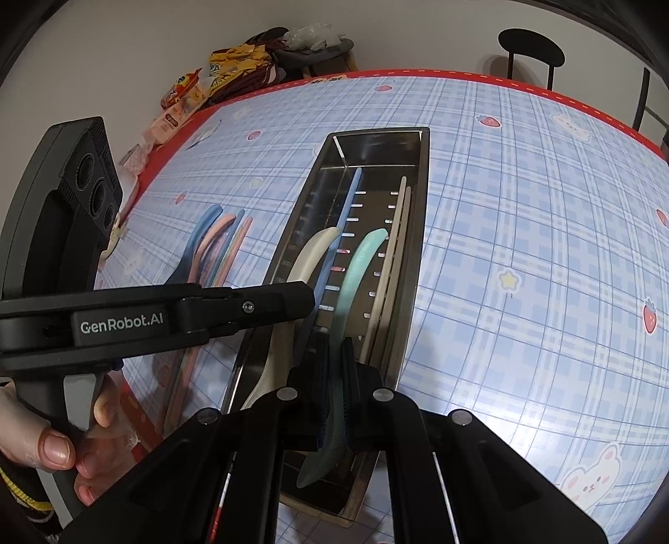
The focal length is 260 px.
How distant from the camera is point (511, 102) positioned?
0.23 m

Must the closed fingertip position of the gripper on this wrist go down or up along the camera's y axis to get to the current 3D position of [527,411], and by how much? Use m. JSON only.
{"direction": "down", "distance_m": 0.046}

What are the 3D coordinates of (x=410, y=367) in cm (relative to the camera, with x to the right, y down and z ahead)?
(4.9, 5.6, 15.1)

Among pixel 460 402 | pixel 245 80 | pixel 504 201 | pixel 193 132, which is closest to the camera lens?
pixel 460 402

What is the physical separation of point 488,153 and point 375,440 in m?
0.27

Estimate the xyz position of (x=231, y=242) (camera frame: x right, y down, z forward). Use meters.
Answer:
(-0.108, -0.038, 0.258)

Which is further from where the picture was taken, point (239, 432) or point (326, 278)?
point (326, 278)

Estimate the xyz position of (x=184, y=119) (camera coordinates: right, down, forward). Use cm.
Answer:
(-51.1, -54.6, 65.0)

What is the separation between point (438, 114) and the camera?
25.3 centimetres

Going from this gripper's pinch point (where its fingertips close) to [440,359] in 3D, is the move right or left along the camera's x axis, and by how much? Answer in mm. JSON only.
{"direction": "right", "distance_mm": 66}

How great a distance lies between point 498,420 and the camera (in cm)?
11.5

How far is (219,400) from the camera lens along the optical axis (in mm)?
182

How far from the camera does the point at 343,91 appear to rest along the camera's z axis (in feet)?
1.16

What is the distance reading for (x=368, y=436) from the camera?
6.5cm

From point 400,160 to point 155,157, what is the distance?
0.78m

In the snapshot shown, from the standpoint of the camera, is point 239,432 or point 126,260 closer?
point 239,432

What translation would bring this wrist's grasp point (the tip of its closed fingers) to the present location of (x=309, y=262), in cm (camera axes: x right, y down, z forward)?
(-1.5, -4.6, 1.6)

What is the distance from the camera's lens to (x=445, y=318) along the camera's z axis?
15.7 centimetres

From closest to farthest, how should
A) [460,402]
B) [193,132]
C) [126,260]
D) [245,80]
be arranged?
1. [460,402]
2. [126,260]
3. [193,132]
4. [245,80]

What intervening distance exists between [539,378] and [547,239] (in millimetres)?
108

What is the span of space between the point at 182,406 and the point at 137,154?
75.2 centimetres

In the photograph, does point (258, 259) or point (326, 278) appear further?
point (258, 259)

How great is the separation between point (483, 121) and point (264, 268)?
30.0 centimetres

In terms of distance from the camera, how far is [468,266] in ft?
0.54

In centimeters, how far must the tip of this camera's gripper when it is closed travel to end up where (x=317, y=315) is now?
6.1

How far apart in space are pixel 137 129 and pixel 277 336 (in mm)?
1002

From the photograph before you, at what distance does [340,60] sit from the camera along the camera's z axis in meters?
0.86
